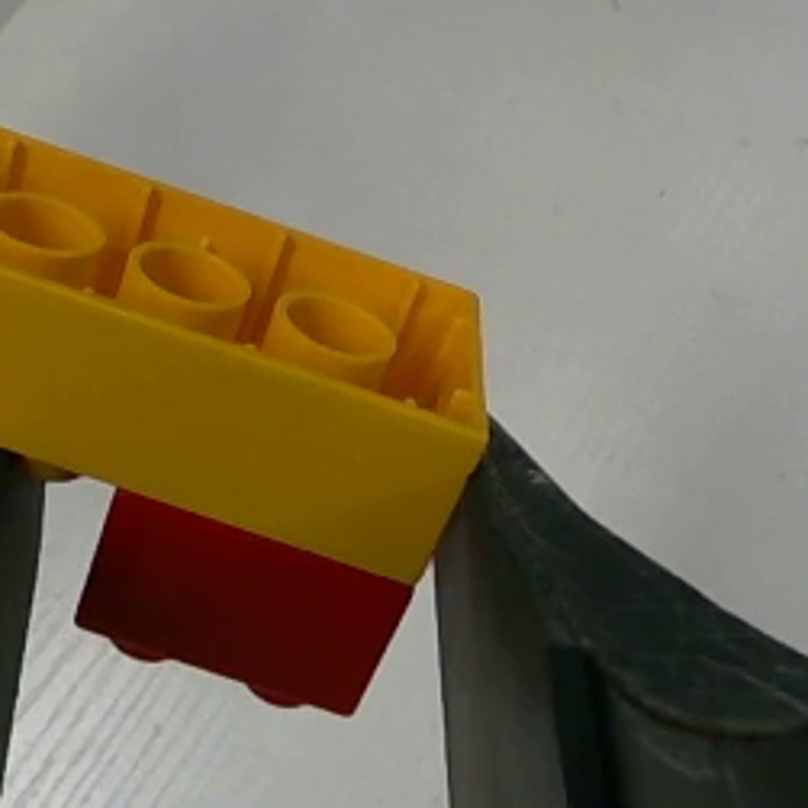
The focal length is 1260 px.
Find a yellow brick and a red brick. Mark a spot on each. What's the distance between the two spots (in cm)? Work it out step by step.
Yellow brick: pixel (156, 346), depth ≈ 11.5 cm
Red brick: pixel (246, 603), depth ≈ 13.0 cm
Difference across the image ≈ 2.8 cm
Depth difference = 13.0 − 11.5 = 1.5 cm
Straight-line distance = √(difference across the image² + depth difference²) = √(2.8² + 1.5²) = 3.2 cm
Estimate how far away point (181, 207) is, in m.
0.137
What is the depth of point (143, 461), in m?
0.120
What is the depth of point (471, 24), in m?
0.374
